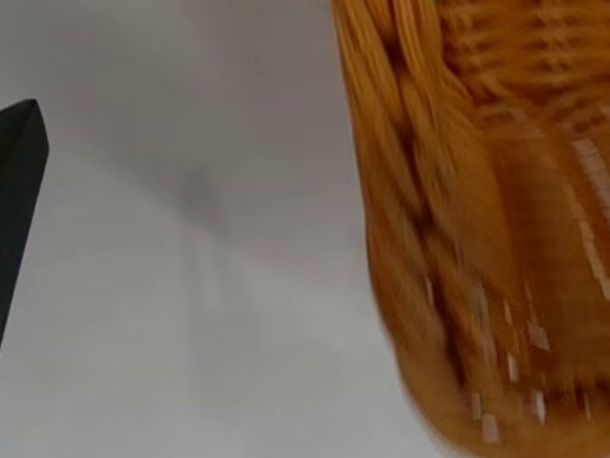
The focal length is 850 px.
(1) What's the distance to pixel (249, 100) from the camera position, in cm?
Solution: The depth is 19.9 cm.
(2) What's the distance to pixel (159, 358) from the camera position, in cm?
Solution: The depth is 22.6 cm.
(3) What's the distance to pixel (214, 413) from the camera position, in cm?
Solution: The depth is 23.8 cm.
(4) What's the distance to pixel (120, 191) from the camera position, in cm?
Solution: The depth is 20.2 cm.
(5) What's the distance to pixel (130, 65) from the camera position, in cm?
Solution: The depth is 18.9 cm.
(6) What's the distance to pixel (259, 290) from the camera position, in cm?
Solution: The depth is 22.3 cm.
